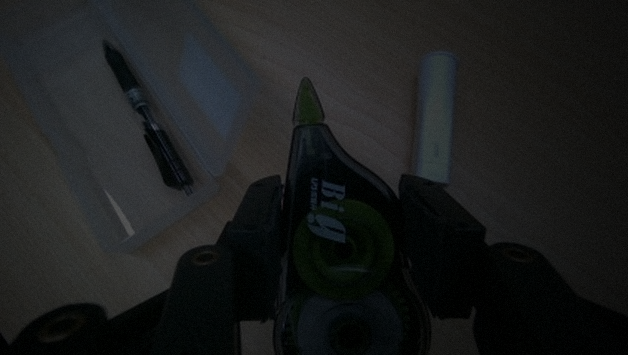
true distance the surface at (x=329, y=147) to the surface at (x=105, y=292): 179 mm.
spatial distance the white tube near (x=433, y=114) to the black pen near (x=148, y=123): 184 mm.
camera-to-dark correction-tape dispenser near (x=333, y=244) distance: 83 mm.
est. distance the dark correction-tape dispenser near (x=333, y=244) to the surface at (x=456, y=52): 215 mm.
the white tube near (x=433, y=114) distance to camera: 197 mm.
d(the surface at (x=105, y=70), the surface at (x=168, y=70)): 48 mm.
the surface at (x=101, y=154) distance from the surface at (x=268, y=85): 124 mm.
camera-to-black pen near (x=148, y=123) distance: 214 mm.
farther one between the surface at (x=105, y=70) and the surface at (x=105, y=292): The surface at (x=105, y=70).
